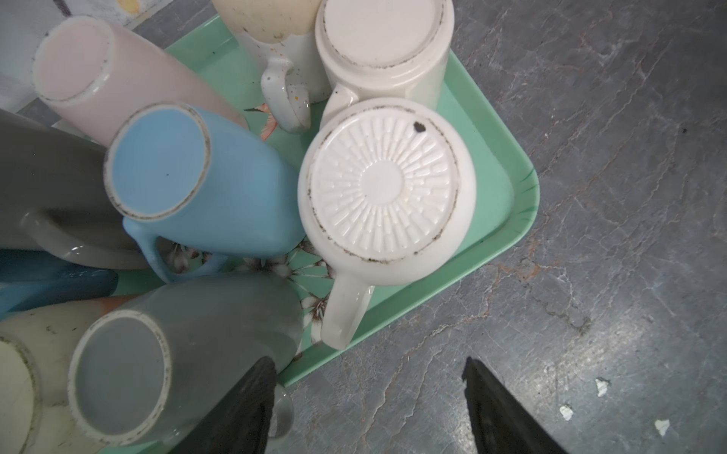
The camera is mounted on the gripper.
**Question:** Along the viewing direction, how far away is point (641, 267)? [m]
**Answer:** 0.186 m.

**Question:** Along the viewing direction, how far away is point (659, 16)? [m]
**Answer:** 0.209 m.

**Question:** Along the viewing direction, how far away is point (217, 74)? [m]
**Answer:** 0.250 m.

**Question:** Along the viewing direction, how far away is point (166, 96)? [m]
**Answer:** 0.163 m.

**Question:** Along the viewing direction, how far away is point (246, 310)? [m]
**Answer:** 0.155 m.

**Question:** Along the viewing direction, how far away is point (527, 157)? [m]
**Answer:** 0.187 m.

